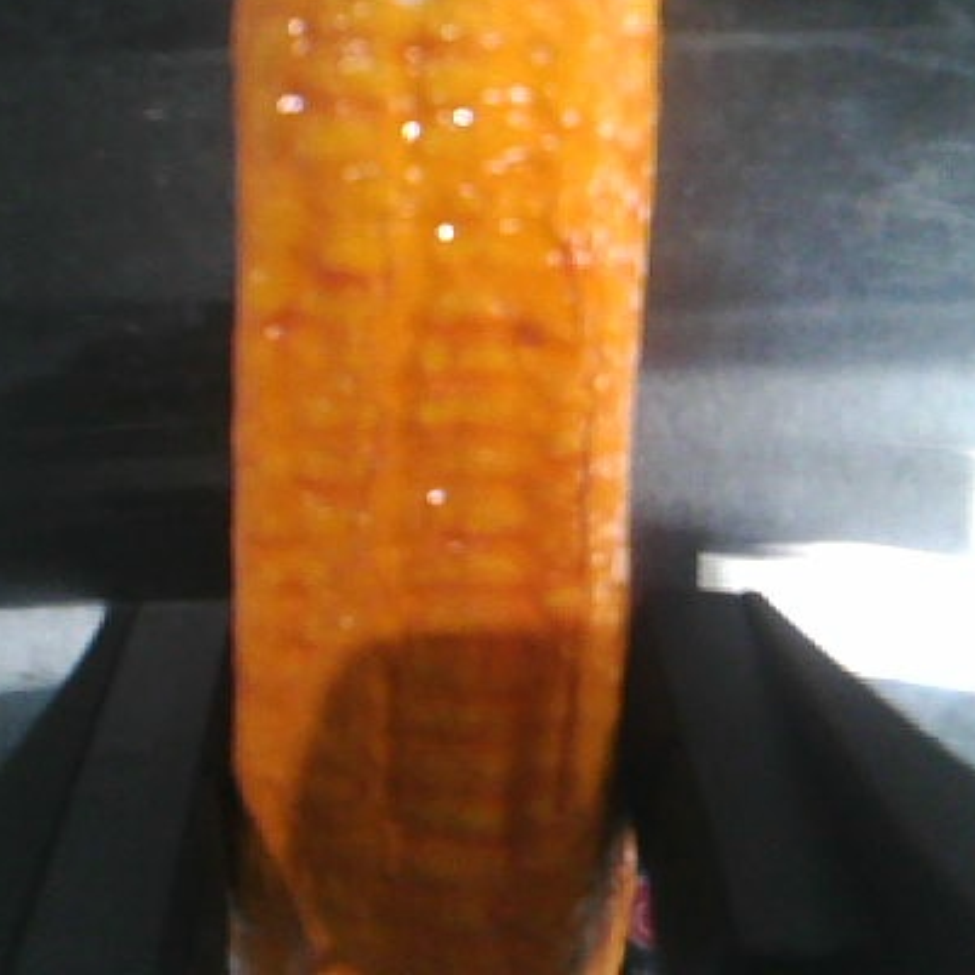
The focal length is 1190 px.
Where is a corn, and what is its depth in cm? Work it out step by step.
Location: (445, 40)
Edges: (236, 392), (631, 392)
Span in the image = 631 - 236 = 395 px
Physical span ≈ 3.4 cm
Distance = focal length · physical span / span in the image = 1190 · 3.4 / 395 = 10.2 cm
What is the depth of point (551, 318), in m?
0.10
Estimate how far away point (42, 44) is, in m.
0.13
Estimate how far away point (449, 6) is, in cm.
9.3
